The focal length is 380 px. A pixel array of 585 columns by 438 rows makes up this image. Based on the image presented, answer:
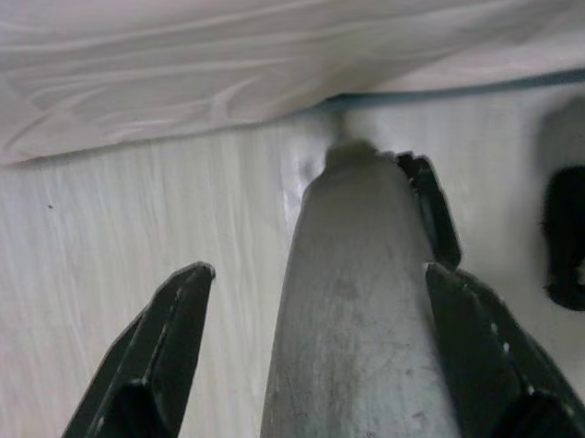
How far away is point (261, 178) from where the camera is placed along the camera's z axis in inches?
22.15

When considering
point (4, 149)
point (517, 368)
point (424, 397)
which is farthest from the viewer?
point (4, 149)

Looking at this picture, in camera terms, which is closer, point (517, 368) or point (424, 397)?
point (517, 368)

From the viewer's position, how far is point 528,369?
0.221ft

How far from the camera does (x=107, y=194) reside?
23.37 inches

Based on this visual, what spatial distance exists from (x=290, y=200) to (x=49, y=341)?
49.0 centimetres

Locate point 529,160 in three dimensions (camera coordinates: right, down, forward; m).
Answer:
(0.327, -0.081, 0.512)

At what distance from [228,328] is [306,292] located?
1.662 ft

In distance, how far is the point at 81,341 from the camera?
0.639 meters

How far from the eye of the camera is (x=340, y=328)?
0.118m

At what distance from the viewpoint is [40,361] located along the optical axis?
654mm

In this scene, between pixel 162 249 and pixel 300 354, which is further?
pixel 162 249

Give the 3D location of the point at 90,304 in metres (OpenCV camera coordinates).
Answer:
(-0.338, 0.143, 0.626)

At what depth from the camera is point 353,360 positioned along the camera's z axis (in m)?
0.108

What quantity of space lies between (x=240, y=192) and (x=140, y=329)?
0.498 m

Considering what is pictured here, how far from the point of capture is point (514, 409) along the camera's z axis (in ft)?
0.223

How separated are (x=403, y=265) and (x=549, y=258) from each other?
512mm

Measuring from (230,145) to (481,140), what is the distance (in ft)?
1.166

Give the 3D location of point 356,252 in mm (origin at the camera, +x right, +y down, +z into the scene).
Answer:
(24, 13, 142)

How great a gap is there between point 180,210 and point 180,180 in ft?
0.150

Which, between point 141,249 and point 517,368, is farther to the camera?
point 141,249

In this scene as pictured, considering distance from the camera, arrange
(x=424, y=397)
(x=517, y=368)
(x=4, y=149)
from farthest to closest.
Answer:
(x=4, y=149) > (x=424, y=397) > (x=517, y=368)

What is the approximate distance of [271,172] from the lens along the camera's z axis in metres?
0.559
